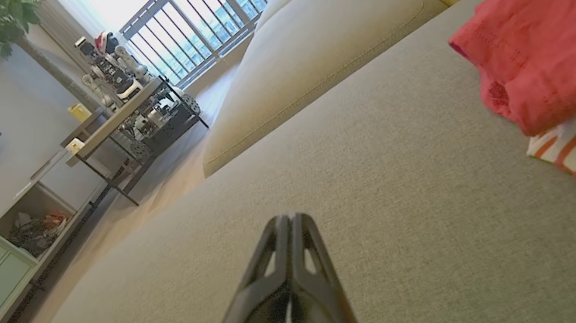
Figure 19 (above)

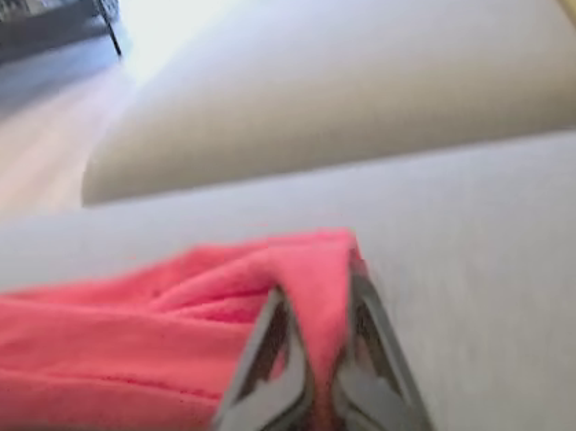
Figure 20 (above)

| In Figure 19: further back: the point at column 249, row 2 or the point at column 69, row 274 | point at column 249, row 2 |
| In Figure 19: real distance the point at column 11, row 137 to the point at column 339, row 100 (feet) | 10.8 |
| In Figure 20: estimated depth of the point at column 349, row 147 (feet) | 2.1 |
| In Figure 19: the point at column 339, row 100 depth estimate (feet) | 1.4 |
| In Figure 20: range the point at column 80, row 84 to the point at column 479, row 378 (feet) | 7.4 |
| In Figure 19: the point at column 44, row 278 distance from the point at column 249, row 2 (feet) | 10.0 |
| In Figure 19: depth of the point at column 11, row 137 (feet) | 9.5 |
